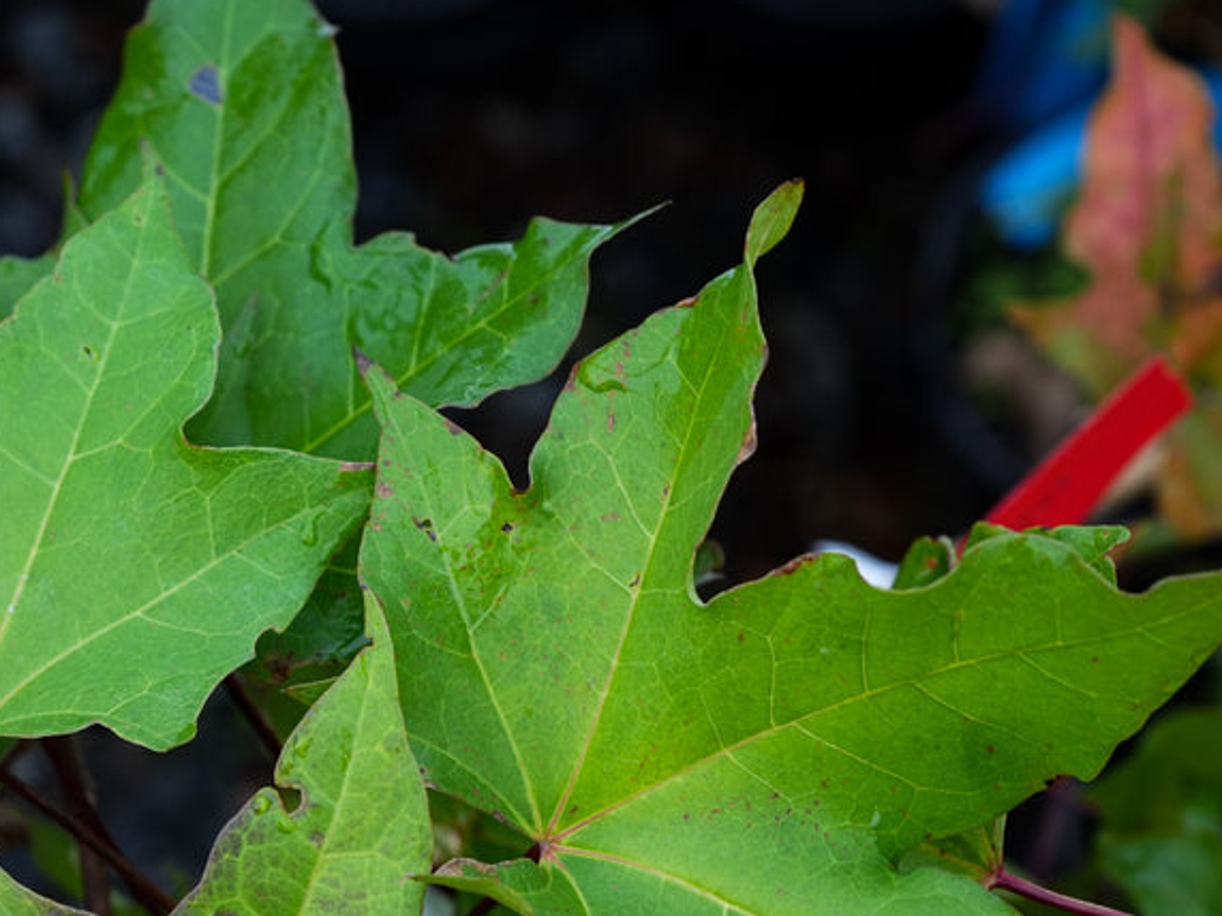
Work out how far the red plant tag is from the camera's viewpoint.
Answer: Estimated at 32 cm.
